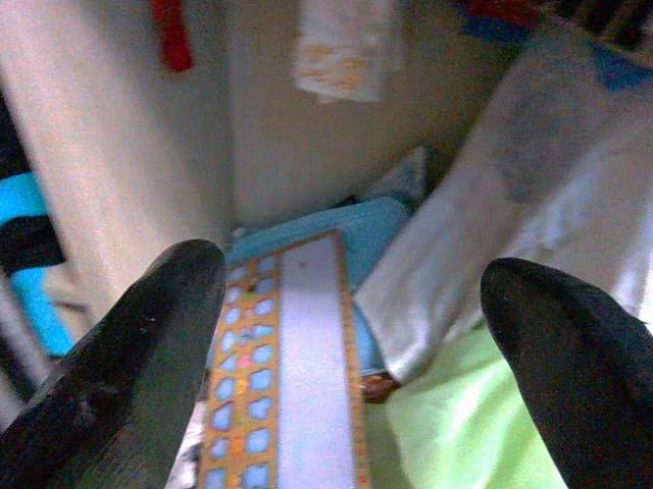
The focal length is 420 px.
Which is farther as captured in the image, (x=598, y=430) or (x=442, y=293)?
(x=442, y=293)

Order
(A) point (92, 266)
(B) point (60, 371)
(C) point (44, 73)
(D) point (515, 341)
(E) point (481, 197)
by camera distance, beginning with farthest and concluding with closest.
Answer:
(E) point (481, 197) → (A) point (92, 266) → (C) point (44, 73) → (D) point (515, 341) → (B) point (60, 371)

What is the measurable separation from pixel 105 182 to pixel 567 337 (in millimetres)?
347

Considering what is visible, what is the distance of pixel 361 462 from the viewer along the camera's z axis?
1.391ft

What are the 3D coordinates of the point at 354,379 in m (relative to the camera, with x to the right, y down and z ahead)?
(0.031, 0.155, 0.483)

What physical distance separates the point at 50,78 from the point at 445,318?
15.96 inches

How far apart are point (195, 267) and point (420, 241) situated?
0.448m

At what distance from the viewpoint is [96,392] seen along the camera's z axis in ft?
0.184

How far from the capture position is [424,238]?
508mm

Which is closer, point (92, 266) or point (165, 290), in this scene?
point (165, 290)

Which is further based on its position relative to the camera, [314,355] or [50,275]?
[314,355]

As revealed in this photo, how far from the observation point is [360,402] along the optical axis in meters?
0.463

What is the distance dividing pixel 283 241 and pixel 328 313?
0.163 m

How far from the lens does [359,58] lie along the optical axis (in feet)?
1.217

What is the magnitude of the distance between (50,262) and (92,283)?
4.6 cm

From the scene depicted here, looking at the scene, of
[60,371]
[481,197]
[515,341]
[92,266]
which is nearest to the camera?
[60,371]

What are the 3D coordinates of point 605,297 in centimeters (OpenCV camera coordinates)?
(4.9, 0.9, 7.3)

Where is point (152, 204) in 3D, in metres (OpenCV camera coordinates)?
(-0.173, -0.041, 0.409)

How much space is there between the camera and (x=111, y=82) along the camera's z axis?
32.2 cm

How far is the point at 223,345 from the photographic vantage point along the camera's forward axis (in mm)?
597

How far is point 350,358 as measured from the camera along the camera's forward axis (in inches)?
19.77

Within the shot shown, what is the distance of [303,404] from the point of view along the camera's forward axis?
1.609 ft

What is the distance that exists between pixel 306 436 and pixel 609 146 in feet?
1.319
